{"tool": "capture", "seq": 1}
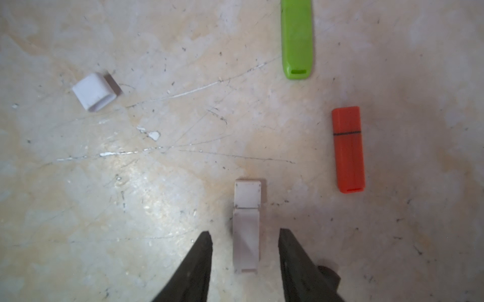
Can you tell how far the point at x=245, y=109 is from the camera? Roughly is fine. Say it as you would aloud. Twelve centimetres.
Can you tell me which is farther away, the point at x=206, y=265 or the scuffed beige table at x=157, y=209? The scuffed beige table at x=157, y=209.
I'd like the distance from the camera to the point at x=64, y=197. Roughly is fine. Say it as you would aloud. Eleven centimetres.
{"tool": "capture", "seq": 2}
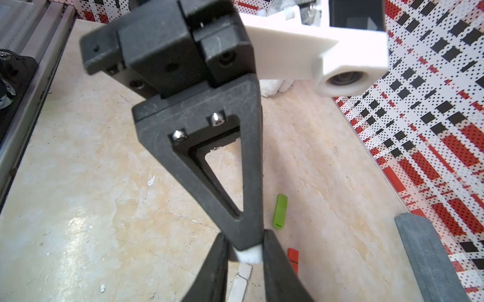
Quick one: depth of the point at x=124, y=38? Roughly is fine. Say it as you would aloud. Seven centimetres.
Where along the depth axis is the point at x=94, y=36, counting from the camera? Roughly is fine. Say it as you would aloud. Seven centimetres.
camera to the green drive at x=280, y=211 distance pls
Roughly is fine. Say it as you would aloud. Thirty centimetres.
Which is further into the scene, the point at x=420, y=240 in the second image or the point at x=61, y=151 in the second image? The point at x=420, y=240 in the second image.
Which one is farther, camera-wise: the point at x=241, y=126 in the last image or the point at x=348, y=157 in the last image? The point at x=348, y=157 in the last image.
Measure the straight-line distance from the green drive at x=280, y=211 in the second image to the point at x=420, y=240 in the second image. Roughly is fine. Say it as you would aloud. Twenty-nine centimetres.
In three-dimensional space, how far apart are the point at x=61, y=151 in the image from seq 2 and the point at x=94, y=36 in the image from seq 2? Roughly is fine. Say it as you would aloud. Twenty-eight centimetres.
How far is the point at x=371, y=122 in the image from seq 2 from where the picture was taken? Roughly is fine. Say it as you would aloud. Fifty-three centimetres.
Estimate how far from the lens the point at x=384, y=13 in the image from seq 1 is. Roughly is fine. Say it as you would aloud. Twelve centimetres.
